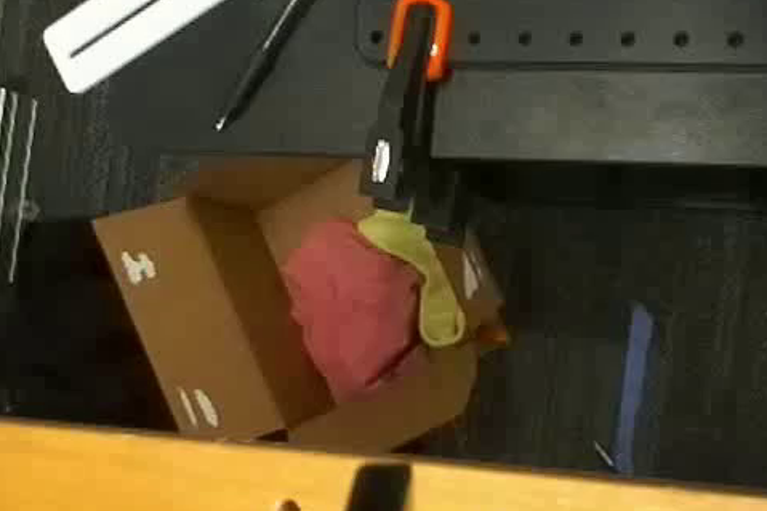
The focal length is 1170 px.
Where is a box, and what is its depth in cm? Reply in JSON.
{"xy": [196, 247], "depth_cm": 119.4}
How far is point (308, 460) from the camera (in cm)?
47.8
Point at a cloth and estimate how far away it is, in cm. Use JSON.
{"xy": [353, 287], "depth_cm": 129.7}
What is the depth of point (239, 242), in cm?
126.1
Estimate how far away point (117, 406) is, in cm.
136.0
